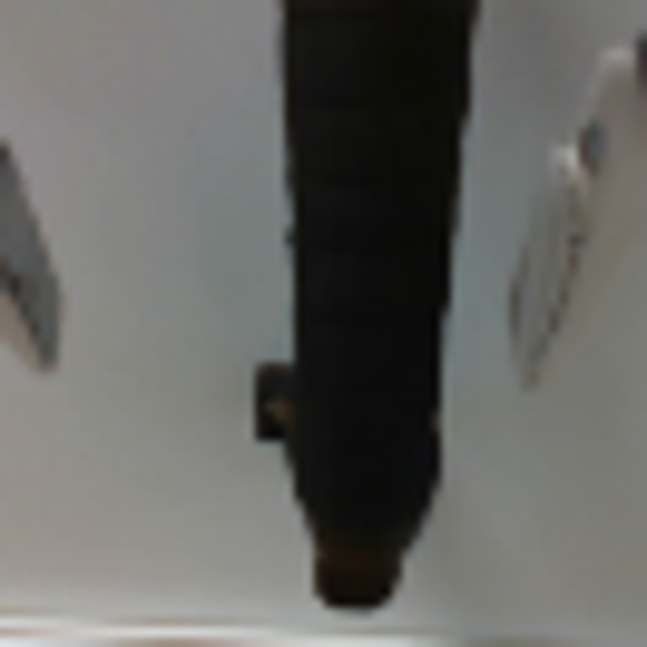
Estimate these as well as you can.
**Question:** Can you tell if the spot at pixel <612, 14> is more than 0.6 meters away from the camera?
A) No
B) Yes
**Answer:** A)

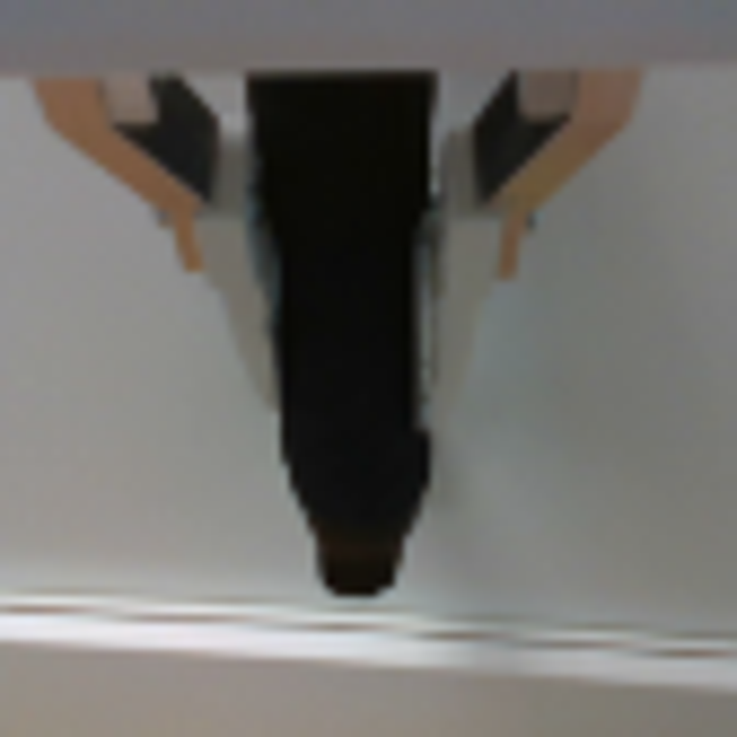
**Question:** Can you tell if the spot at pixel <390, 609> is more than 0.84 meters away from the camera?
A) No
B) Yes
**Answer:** A)

